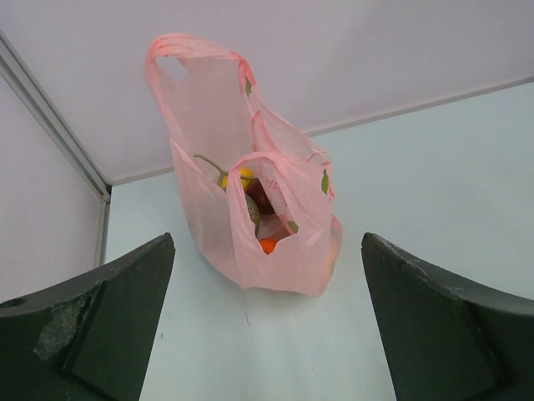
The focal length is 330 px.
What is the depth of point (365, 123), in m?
0.809
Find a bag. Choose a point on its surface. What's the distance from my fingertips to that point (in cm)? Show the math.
Where the fingertips would meet: pixel (265, 242), depth ≈ 14.9 cm
Bag: pixel (215, 114), depth ≈ 57.9 cm
Forward = object depth − fingertip depth = 57.9 − 14.9 = 43.0 cm
Right of the fingertips ≈ -9.5 cm
Down from the fingertips ≈ -17.4 cm
Distance = √(forward² + right² + down²) = √(43.0² + (-9.5)² + (-17.4)²) = 47.3 cm
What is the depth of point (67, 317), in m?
0.073
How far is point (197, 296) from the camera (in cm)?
55.7
